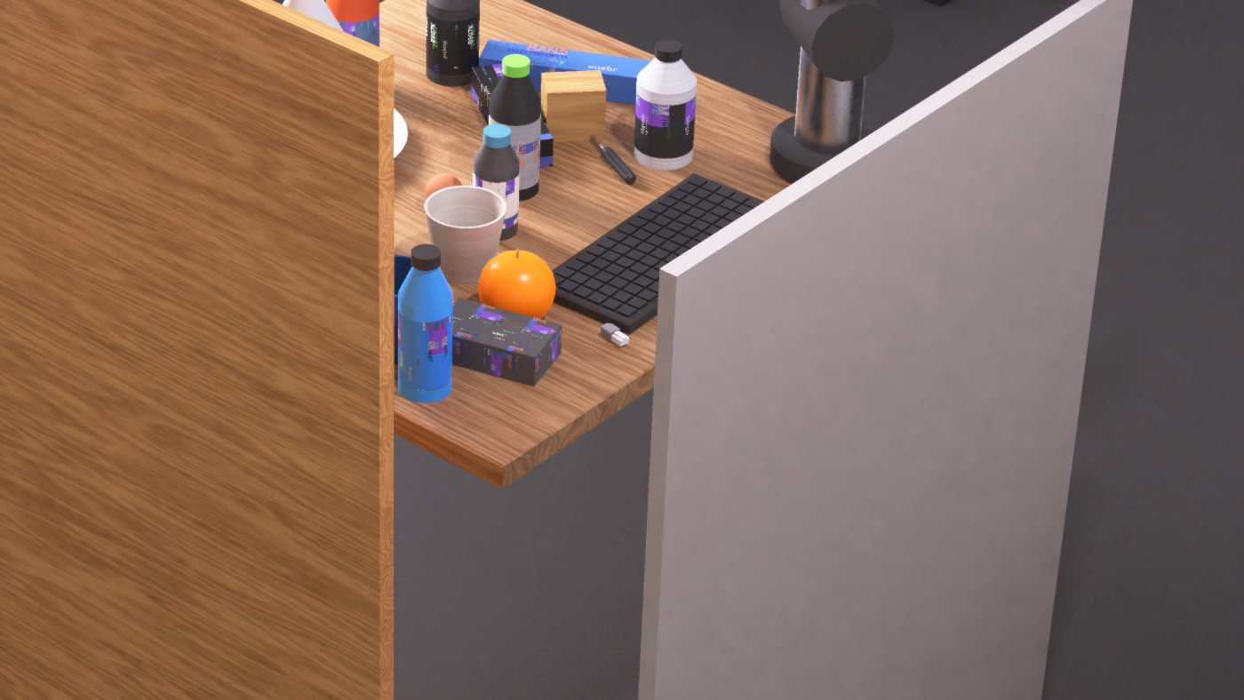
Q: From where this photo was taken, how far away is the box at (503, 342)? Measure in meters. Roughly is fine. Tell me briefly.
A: In camera coordinates, the box at (503, 342) has a depth of 3.6 m.
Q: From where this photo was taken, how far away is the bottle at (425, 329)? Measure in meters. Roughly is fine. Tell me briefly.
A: In camera coordinates, the bottle at (425, 329) has a depth of 3.5 m.
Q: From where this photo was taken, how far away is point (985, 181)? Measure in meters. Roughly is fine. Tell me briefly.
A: In camera coordinates, point (985, 181) has a depth of 3.6 m.
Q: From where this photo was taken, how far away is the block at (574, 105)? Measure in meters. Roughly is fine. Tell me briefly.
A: In camera coordinates, the block at (574, 105) has a depth of 4.0 m.
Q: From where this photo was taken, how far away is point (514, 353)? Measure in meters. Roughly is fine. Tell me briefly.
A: In camera coordinates, point (514, 353) has a depth of 3.6 m.
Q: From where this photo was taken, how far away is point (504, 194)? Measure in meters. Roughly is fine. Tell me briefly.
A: In camera coordinates, point (504, 194) has a depth of 3.8 m.
